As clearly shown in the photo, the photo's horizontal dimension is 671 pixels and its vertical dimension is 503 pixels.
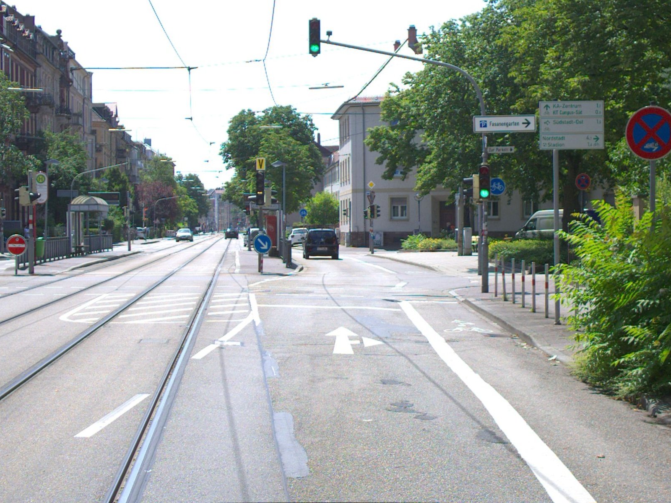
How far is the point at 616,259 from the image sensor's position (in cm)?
1487

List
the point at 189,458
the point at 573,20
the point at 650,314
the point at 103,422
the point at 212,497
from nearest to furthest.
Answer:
the point at 212,497
the point at 189,458
the point at 103,422
the point at 650,314
the point at 573,20

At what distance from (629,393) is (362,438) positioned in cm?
414

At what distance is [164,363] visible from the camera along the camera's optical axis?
52.2 feet

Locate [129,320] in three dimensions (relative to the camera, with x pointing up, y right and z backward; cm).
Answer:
(-108, -325, -2265)

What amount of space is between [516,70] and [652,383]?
128ft

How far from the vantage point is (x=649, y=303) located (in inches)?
566

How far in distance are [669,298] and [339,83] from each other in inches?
2201

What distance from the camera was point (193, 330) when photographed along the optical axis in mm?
20831

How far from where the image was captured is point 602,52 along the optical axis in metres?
40.7

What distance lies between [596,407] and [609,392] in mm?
1308

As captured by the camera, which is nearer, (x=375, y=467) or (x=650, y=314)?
(x=375, y=467)

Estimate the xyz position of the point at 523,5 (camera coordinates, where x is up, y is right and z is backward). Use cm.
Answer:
(871, 671, -5128)

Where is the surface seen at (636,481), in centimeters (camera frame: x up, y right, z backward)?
(-145, 191, -916)

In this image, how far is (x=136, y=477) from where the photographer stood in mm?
8825

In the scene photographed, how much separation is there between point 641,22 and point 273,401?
29160 millimetres

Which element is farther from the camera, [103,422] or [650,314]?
[650,314]

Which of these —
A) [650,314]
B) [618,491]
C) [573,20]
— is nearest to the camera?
[618,491]

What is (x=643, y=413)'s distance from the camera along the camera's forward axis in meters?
12.9

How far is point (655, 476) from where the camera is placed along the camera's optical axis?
30.8 ft

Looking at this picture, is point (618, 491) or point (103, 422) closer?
point (618, 491)

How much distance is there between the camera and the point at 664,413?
511 inches

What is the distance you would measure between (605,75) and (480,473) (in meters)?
33.0
